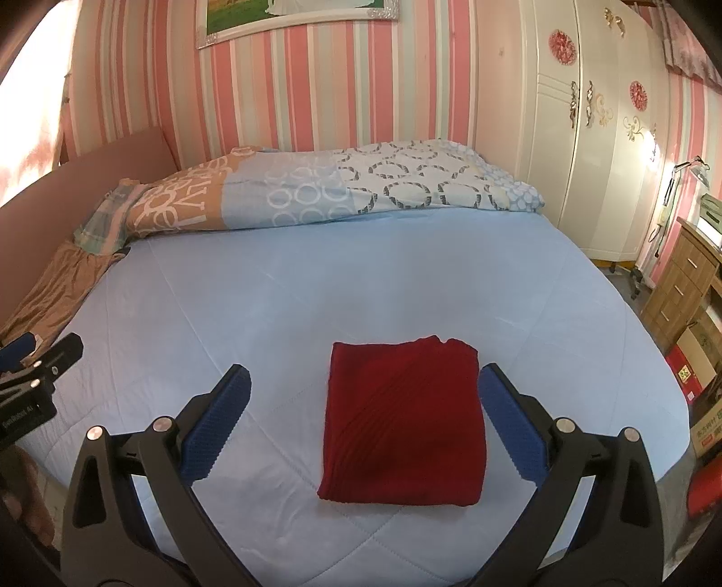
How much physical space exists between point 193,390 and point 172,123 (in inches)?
80.37

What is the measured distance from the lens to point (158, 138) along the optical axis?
4.613ft

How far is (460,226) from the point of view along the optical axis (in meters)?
0.879

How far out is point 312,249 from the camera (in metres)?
0.810

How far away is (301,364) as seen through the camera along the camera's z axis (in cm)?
48.7

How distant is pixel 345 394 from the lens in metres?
0.364

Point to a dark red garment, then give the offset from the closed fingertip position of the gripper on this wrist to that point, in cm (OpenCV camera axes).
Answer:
[404,420], offset (5.3, 12.7, 18.5)

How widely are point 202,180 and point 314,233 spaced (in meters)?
0.598

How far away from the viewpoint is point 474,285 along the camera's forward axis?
0.644m

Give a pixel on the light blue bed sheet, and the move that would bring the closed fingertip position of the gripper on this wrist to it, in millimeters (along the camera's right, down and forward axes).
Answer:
[361, 280], offset (0, -56, 550)

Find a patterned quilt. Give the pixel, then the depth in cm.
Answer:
(325, 190), 92.6 cm

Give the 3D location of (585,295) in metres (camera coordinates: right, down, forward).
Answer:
(0.613, 0.018, 0.580)

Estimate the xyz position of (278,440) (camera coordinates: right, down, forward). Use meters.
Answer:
(-0.127, 0.232, 0.367)

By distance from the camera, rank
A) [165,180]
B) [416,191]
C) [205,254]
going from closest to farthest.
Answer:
[205,254] → [416,191] → [165,180]

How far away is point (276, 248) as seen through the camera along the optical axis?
831 millimetres

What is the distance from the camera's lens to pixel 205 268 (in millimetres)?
761

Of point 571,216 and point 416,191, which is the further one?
point 571,216

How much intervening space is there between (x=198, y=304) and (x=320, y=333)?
34.9cm

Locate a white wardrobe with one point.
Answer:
(596, 127)

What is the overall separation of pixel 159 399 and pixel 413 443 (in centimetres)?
46.4

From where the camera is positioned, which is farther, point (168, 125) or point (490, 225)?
point (168, 125)
